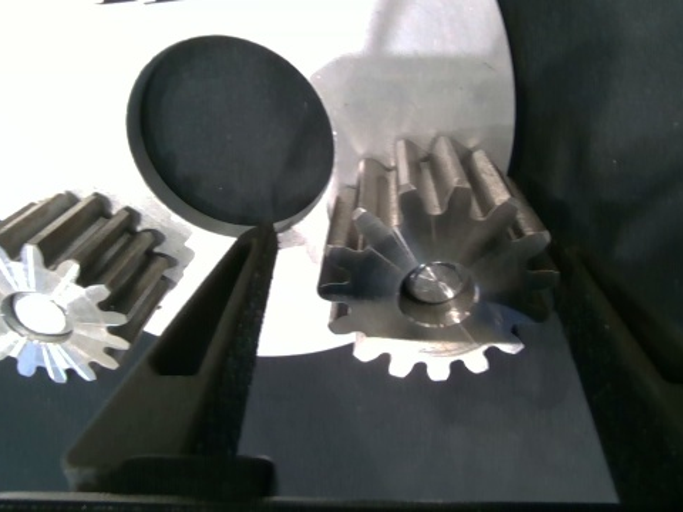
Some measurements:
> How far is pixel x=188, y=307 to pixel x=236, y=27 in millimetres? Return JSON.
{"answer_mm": 63}
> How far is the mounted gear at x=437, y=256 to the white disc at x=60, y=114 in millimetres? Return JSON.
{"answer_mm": 98}
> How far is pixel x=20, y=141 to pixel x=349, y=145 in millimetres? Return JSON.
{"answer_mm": 83}
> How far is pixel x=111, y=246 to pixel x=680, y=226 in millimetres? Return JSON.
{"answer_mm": 163}
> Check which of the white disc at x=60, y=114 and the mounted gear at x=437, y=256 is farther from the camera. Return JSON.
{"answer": "white disc"}
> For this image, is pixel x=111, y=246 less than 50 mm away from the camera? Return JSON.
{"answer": false}
